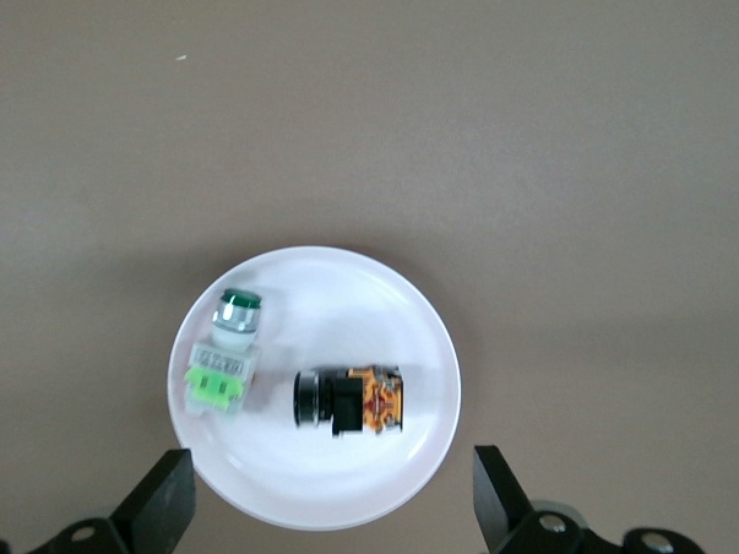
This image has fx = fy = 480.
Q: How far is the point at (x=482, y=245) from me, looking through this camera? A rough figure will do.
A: 30 cm.
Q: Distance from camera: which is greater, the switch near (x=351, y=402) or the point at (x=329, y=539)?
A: The point at (x=329, y=539).
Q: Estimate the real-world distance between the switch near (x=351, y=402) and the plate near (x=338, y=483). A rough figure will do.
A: 8 cm.
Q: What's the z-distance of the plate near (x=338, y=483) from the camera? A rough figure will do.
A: 32 cm.
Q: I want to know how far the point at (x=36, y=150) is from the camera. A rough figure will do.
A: 30 cm.
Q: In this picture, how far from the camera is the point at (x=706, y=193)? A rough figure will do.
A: 30 cm.
